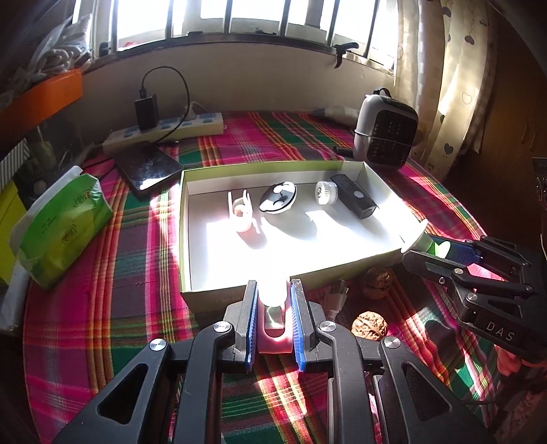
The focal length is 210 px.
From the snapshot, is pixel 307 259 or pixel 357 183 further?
pixel 357 183

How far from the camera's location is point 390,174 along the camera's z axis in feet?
1.099

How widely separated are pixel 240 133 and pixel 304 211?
24.0cm

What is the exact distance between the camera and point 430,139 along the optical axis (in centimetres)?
63.1

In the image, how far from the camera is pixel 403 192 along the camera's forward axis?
0.302 m

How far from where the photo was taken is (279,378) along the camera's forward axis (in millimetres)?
122

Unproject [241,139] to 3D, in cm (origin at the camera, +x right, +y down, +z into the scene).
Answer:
(-5.8, -16.7, 35.2)

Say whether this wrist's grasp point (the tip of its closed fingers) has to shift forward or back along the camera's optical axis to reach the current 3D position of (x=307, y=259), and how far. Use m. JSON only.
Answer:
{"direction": "forward", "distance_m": 0.061}

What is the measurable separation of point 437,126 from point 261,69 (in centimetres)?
71.3

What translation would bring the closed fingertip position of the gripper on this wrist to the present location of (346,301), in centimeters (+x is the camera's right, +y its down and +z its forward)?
(6.4, 2.5, 3.7)

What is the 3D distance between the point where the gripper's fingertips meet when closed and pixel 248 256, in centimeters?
6.2

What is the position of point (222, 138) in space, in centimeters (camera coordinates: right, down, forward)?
(-9.3, -17.2, 35.2)

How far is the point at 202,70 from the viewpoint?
36.4cm

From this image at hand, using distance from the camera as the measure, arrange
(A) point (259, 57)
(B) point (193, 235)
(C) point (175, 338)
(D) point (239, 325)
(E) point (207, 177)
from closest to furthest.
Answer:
(D) point (239, 325), (C) point (175, 338), (B) point (193, 235), (E) point (207, 177), (A) point (259, 57)

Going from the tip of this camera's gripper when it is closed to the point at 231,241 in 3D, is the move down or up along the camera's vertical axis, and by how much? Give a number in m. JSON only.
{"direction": "up", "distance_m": 0.026}

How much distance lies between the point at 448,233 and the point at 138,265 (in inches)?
16.21

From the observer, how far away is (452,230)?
255 millimetres

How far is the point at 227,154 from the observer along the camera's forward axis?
1.000 feet

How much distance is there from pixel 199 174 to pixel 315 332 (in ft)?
0.656

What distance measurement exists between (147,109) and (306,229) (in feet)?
1.180

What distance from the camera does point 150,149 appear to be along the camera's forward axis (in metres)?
0.292

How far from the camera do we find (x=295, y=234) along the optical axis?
210 mm

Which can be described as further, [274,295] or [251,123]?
[251,123]

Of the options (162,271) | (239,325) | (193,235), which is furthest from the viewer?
(193,235)

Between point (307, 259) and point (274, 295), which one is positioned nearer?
point (274, 295)

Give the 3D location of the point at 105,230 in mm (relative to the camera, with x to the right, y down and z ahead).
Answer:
(-193, -3, 186)

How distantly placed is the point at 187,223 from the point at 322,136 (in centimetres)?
34.7
